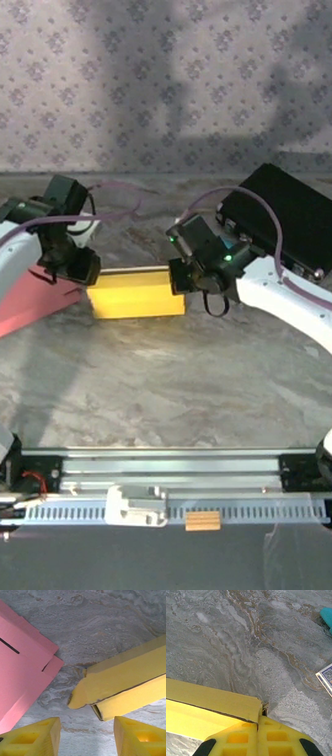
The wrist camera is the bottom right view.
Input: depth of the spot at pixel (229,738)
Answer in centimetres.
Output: 7.1 cm.
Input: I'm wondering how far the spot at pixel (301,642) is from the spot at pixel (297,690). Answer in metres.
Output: 0.086 m.
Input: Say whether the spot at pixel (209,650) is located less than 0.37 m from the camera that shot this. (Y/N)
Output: Y.
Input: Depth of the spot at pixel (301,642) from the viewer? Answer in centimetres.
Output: 23.8 cm.
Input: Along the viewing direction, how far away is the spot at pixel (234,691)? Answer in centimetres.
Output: 24.2 cm.
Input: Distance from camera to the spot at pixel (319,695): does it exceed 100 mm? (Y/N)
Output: Y.
